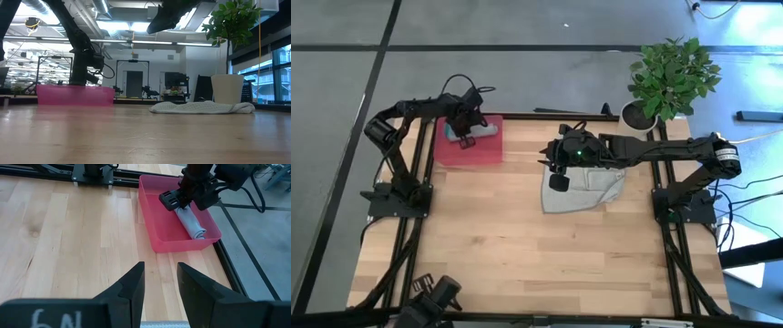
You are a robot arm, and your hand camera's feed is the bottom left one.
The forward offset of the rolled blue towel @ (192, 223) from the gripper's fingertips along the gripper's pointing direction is 0.33 meters.
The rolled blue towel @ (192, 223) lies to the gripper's right.
